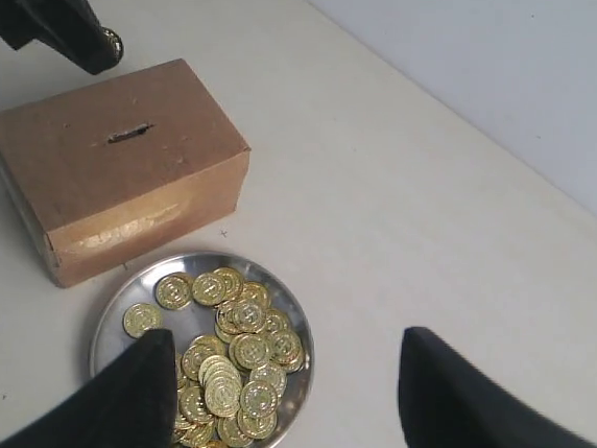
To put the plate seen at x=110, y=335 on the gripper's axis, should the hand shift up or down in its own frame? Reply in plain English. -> In gripper coordinates, pointing straight at the plate seen at x=110, y=335 requires the gripper to move down.
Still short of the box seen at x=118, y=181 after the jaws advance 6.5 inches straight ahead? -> yes
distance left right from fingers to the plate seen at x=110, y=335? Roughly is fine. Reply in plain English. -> The left/right gap between the gripper fingers and the plate seen at x=110, y=335 measures 6 inches left.
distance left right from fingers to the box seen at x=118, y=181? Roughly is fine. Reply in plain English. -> The lateral move that lines the hand up with the box seen at x=118, y=181 is 5 inches left.
